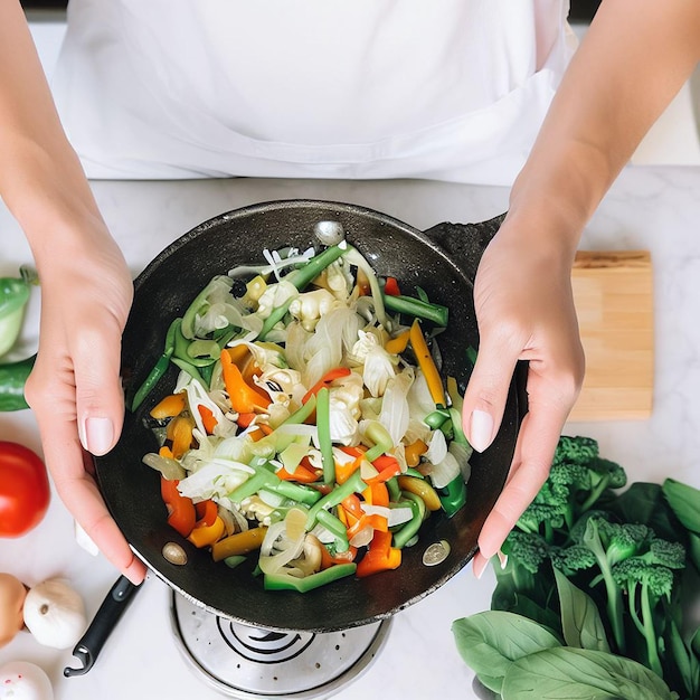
Operator: Could a parallel gripper set to 10 cm close around the broccoli @ (620,552)?
A: Yes
B: No
Robot: A
Operator: How wide is the black frying pan from the gripper's point of view?
A: 26 cm
B: 15 cm
Robot: A
Operator: What's the depth of the broccoli @ (620,552) in this frame?
A: 23 cm
B: 79 cm
C: 43 cm
D: 12 cm
Robot: B
